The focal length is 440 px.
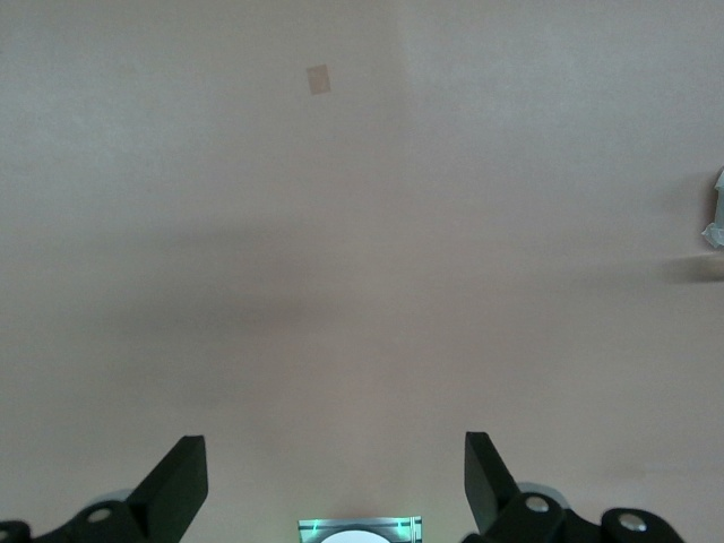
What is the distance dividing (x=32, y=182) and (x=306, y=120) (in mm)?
357

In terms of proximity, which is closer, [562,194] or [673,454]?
[562,194]

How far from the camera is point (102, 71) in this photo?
20.05 inches

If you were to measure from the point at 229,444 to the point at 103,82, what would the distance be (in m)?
0.51

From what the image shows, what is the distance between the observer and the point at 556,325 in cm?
58.6

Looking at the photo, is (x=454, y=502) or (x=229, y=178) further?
(x=454, y=502)

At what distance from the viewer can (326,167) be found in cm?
53.5

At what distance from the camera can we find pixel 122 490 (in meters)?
0.67

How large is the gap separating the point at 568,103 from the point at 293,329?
0.44 m

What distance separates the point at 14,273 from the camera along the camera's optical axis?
58.0 cm

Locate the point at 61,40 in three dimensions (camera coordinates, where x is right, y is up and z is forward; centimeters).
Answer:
(-35.0, 27.2, 50.1)

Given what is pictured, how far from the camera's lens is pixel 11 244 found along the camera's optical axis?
0.57 m

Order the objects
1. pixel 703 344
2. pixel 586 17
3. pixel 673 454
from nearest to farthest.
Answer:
1. pixel 586 17
2. pixel 703 344
3. pixel 673 454

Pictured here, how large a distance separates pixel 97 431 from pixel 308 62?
59.9 cm

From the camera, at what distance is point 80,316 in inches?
23.44

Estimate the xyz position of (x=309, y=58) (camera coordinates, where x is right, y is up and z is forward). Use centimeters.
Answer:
(-6.5, 25.1, 50.1)

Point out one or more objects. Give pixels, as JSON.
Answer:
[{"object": "carton lid", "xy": [721, 210]}]

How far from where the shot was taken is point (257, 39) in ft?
1.63
